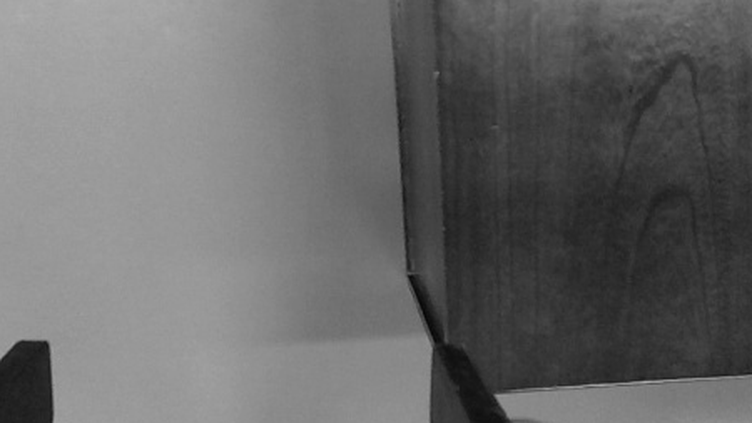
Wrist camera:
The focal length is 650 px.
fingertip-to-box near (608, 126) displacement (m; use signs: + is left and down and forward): -0.22, -0.04, +0.26
